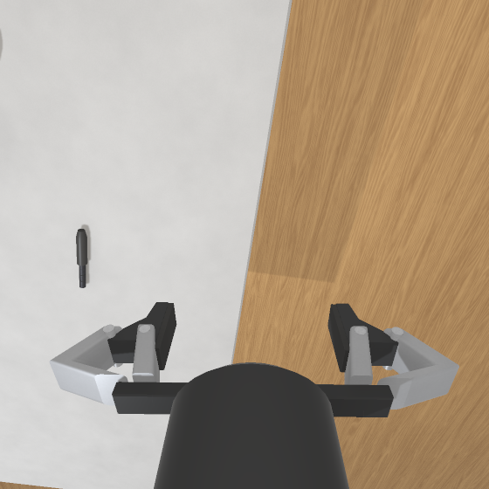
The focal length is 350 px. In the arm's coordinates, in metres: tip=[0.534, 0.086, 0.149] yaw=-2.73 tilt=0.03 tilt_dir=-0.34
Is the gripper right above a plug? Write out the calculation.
Plug: pixel (81, 255)
Where the gripper would land: (256, 193)
Offset right in the image ≈ -0.168 m
Offset up in the image ≈ -0.062 m
Image right, in the arm's axes = (cos(yaw), sin(yaw)) = (cos(-2.73), sin(-2.73)) = (-0.916, -0.400)
Image up, in the arm's axes = (-sin(yaw), cos(yaw)) = (0.400, -0.916)
Move = offset right × image right + offset up × image up = -0.168 × (-0.916, -0.400) + (-0.062) × (0.400, -0.916) = (0.129, 0.124) m
New position = tip + move = (0.534, 0.086) + (0.129, 0.124) = (0.663, 0.210) m
Distance to move = √(0.129² + 0.124²) = 0.179 m
Lined up (within 0.02 m)? 0.179 ≥ 0.02, so no
